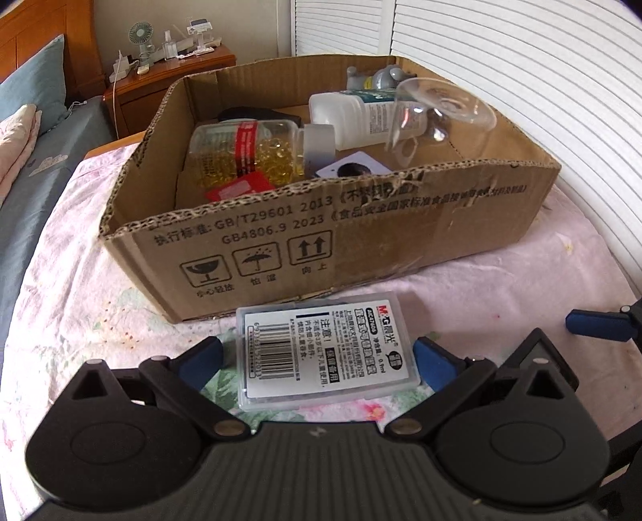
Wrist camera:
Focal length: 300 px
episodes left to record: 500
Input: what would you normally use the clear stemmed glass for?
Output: it's normally used for drinking, like wine or another drink.
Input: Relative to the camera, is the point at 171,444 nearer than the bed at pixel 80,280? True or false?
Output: true
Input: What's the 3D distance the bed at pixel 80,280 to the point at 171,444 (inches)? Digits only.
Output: 7.8
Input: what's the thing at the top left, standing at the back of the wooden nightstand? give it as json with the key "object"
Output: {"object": "small fan"}
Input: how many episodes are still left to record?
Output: there are 500 episodes left to record.
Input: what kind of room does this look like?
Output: a bedroom
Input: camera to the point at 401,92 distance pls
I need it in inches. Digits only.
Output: 4.7
